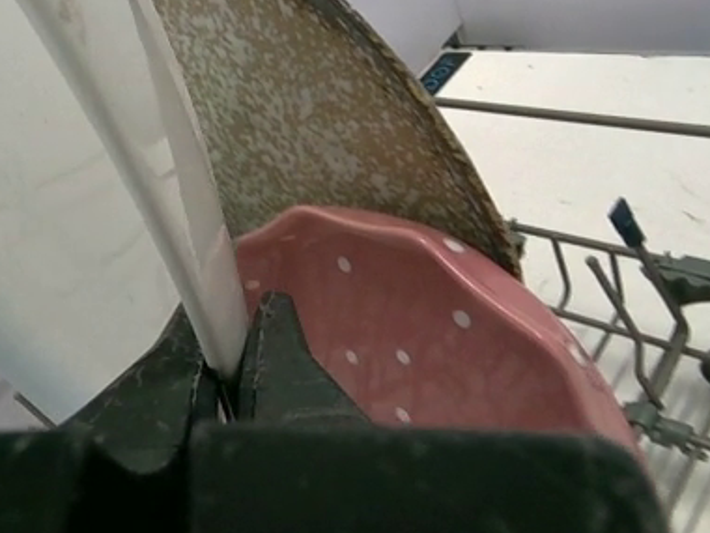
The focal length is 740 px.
1. Work out how far the spot at (370, 199) is from the camera's viewpoint. Roughly is fine.
About 282 mm.
2. Work out how far the spot at (96, 77) is from the camera's viewpoint. Roughly is fine.
About 81 mm.
3. Work out how far the spot at (430, 129) is from the camera's viewpoint. Roughly is fine.
About 229 mm.
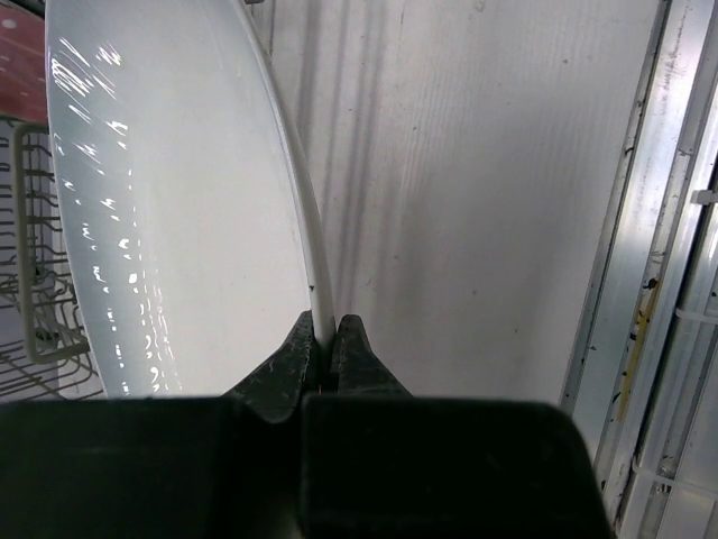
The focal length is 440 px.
4. Work out how far the spot at (36, 61) is from the camera's viewpoint. Roughly is fine.
About 291 mm.
5. Work out how far the spot at (157, 321) is from the camera's viewpoint. Roughly is fine.
About 237 mm.
6. Work out how far the spot at (594, 209) is from the camera's viewpoint. Roughly is fine.
About 264 mm.
